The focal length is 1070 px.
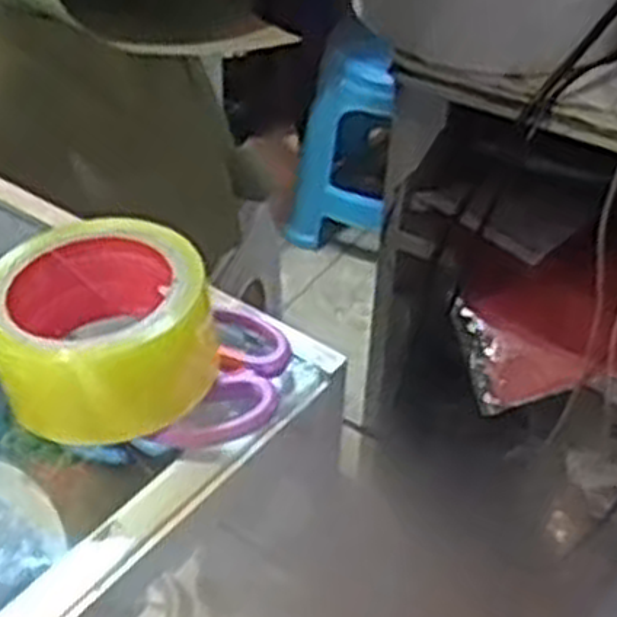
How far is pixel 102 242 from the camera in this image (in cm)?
51.4

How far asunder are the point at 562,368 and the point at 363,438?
32.8 cm

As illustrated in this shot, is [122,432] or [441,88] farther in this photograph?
[441,88]

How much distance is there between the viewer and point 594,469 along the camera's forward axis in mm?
938

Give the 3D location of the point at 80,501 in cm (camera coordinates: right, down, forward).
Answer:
(-12.2, 10.3, 56.6)

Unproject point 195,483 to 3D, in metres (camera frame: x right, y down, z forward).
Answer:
(-0.051, 0.080, 0.483)

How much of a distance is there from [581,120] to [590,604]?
1.589ft

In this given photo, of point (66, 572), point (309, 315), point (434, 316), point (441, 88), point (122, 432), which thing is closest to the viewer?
point (66, 572)

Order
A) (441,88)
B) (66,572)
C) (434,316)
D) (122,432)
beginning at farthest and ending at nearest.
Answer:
1. (434,316)
2. (441,88)
3. (122,432)
4. (66,572)

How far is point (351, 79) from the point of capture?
5.775 ft

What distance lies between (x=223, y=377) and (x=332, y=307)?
127.0cm

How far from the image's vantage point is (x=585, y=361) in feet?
2.85

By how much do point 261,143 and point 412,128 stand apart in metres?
1.54

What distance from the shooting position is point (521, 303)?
904 millimetres

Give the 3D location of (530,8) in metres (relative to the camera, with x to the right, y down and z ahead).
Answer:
(0.204, -0.272, 1.026)

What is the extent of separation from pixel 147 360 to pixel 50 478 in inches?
4.86

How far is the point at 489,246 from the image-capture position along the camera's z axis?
3.118 feet

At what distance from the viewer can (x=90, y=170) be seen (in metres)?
0.81

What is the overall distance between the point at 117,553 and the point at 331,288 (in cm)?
140.3

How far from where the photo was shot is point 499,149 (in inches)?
38.63

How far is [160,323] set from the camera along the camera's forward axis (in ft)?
1.56

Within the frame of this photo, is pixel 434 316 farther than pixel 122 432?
Yes
